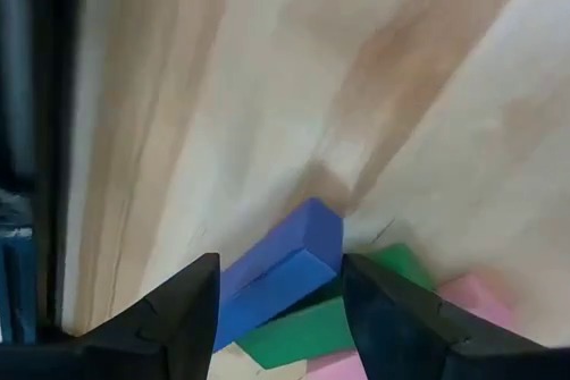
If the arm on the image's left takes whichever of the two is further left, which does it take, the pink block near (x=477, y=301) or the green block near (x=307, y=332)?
the green block

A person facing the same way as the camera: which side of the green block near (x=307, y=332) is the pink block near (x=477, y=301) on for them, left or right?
right

